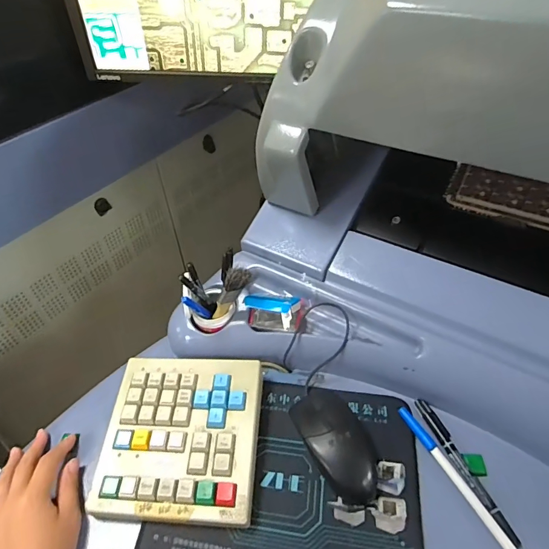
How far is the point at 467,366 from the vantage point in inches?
17.43

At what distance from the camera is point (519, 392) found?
16.75 inches

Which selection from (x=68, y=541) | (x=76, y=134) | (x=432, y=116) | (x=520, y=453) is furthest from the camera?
(x=76, y=134)

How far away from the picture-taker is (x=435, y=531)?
392 millimetres

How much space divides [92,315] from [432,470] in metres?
0.81

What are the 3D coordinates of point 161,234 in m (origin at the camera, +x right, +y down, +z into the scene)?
(-0.294, -0.104, 1.055)

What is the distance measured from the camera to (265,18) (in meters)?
0.56

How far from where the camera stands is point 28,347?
864 mm

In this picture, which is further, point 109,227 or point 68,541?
point 109,227

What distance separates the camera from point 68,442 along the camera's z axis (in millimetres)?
452

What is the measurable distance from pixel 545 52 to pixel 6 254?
0.84 meters

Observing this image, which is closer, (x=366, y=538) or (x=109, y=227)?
(x=366, y=538)

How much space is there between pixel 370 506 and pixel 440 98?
48.7 centimetres

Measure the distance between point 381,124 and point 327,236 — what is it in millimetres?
219

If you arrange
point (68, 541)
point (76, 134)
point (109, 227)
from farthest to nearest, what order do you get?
point (109, 227) > point (76, 134) > point (68, 541)

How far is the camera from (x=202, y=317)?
509mm

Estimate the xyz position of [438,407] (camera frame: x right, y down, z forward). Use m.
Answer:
(0.176, 0.143, 0.460)

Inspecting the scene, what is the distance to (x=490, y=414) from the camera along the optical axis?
44.0 cm

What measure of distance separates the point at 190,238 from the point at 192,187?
0.488ft

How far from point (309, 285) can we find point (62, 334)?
68.2 centimetres

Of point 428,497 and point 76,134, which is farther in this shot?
point 76,134

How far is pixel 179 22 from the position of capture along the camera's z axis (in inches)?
22.46

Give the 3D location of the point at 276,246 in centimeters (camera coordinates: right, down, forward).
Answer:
(0.1, -3.8, 54.1)
